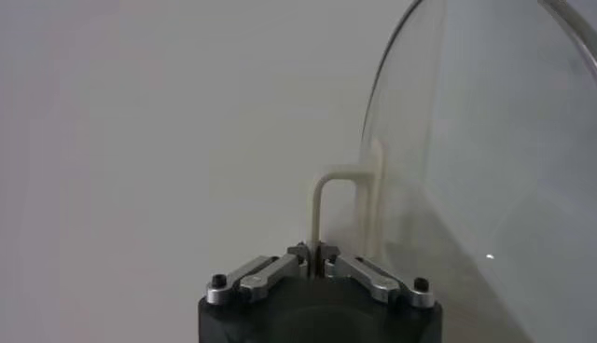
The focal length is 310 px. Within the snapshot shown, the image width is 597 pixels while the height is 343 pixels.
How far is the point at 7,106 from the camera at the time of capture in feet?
1.498

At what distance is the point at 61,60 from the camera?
0.444 m

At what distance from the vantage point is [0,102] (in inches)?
18.04

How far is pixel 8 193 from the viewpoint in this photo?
45.9 centimetres

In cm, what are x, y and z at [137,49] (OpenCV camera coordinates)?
(-23.1, -17.4, 43.2)

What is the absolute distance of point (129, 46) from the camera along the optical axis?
1.421ft

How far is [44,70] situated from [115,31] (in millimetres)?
123

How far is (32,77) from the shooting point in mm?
448

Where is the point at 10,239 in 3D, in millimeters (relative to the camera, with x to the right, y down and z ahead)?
(-438, 100, 460)

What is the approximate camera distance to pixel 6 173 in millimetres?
458

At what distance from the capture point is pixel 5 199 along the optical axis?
1.511 feet

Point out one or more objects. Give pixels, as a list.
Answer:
- glass cover (486, 140)
